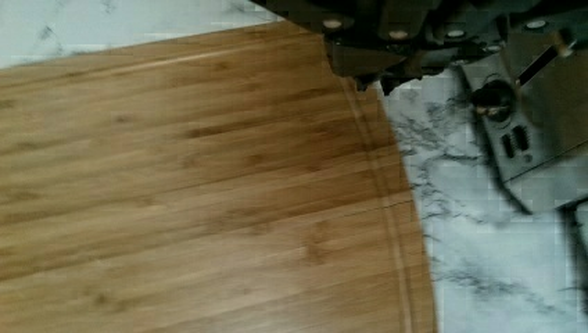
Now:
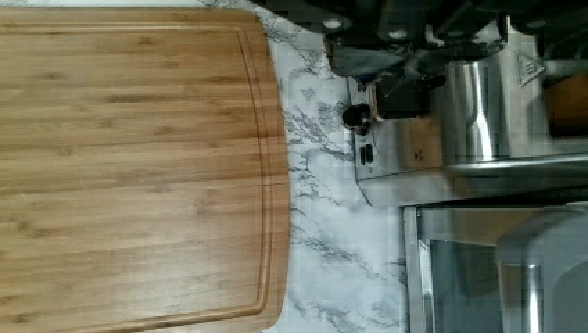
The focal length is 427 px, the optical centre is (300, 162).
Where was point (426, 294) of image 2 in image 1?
out of view
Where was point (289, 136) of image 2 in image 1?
[399, 147]
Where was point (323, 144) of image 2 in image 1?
[443, 151]
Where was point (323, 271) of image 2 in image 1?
[482, 312]
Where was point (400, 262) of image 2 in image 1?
[577, 286]
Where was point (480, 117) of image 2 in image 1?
out of view
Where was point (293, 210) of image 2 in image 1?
[423, 237]
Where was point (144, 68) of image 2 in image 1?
[222, 95]
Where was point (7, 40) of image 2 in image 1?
[71, 89]
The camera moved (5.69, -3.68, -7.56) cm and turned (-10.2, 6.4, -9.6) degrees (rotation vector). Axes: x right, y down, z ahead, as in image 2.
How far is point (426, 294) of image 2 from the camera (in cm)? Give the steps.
Same point in image 1: out of view, so can't triangulate
Depth by eye: about 38.2 cm
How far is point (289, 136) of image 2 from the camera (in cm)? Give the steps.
Same point in image 1: (399, 147)
Lens distortion: small
With the camera's turn undone = (399, 147) rotated by (10.2, -6.4, 9.6) degrees = (359, 84)
Shift in x = 359 - 289 = 70 px
Pixels from centre = 359 - 300 = 59 px
Depth = (focal length * move right - pixels from centre * move ahead) / shift = (427 * 5.69 - 59 * (-7.56)) / 70 = (2429.63 - (-446.04)) / 70 = 2875.67 / 70 = 41.1 cm
